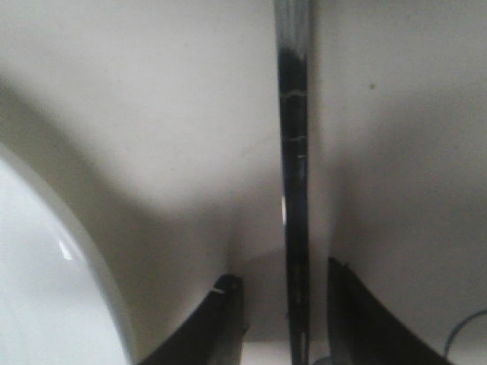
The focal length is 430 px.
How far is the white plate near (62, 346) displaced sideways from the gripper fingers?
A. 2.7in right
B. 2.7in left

B. 2.7in left

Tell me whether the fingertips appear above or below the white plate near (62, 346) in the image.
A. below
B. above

B. above

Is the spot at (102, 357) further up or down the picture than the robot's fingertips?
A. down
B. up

A. down

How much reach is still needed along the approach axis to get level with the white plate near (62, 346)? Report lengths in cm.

0.7cm

